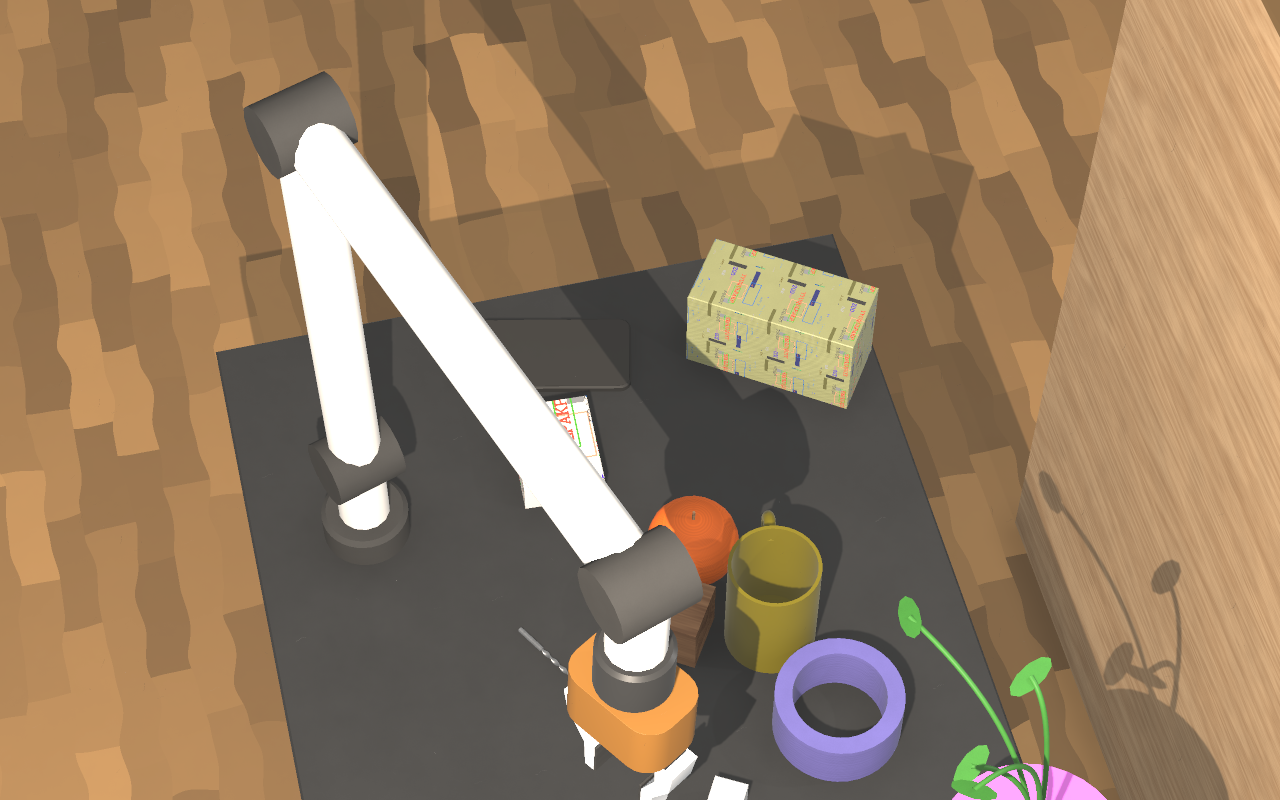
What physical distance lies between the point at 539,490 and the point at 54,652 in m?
1.322

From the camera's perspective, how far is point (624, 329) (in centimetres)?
244.9

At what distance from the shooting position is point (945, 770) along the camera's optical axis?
221.0 cm

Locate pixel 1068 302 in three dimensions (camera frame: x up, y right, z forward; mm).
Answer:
(96, 420, 2704)

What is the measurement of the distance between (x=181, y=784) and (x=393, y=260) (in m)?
1.177

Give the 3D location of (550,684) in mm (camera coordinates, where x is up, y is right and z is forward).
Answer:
(-232, -73, 2254)

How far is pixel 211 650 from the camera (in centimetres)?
296.4

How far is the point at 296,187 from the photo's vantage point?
76.53 inches

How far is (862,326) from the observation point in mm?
2348

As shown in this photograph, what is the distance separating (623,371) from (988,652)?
0.730 meters

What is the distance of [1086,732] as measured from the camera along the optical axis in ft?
9.546

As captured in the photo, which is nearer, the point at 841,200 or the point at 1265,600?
the point at 1265,600

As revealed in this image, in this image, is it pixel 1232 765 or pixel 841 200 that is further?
pixel 841 200

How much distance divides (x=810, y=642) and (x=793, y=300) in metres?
0.303

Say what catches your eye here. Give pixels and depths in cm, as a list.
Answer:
- box [780, 323]: 234.9 cm
- mug [771, 578]: 227.6 cm

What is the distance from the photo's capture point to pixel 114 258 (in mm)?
3267

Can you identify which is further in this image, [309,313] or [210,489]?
[210,489]

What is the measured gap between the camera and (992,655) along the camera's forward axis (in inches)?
116.63
